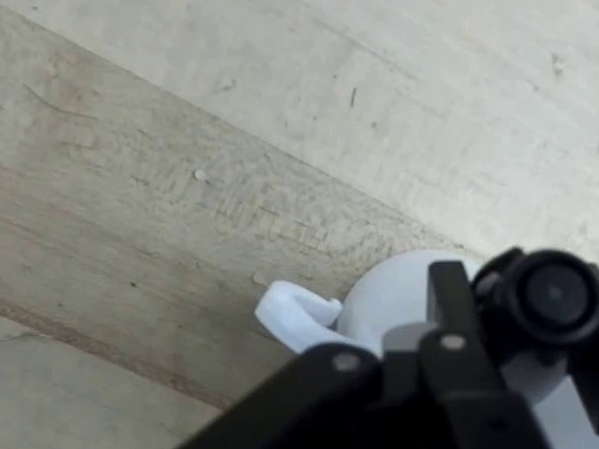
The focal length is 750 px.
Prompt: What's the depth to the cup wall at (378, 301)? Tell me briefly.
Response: Approximately 251mm.

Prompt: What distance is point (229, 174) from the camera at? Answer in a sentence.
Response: I'd say 253mm.

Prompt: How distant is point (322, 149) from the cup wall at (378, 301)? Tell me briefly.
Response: Looks like 55mm.

